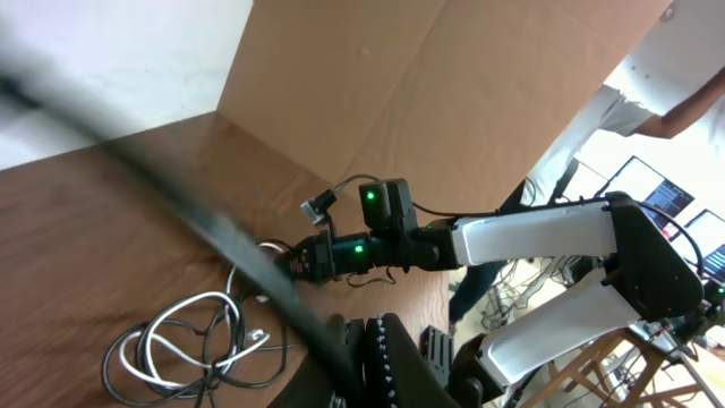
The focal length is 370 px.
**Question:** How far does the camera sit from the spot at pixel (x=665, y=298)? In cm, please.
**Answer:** 36.3 centimetres.

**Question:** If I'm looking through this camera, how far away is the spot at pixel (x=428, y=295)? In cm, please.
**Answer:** 88.8 centimetres.

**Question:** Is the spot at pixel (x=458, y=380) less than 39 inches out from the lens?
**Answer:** Yes.

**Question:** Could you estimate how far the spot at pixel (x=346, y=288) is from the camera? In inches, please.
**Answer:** 29.4 inches.

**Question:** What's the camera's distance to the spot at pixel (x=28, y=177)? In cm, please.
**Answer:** 55.8 centimetres.

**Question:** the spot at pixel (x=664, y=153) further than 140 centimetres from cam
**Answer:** Yes.

